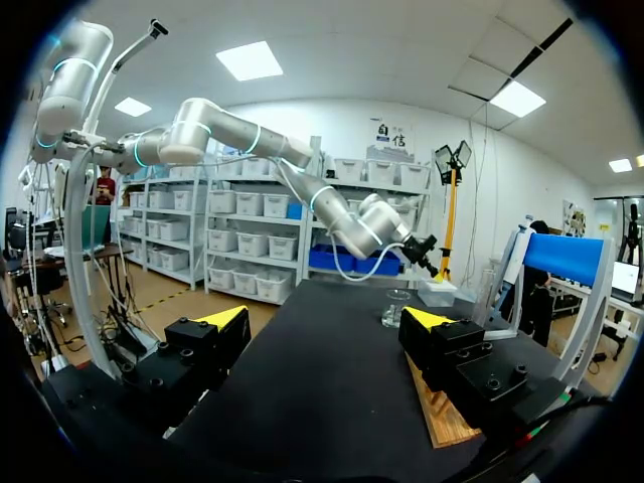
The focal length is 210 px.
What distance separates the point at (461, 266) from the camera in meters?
2.29

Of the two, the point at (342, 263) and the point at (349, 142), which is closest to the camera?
point at (342, 263)

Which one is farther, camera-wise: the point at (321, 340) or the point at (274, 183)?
point at (274, 183)

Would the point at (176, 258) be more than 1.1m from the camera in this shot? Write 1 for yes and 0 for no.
1

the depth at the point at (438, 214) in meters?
2.31

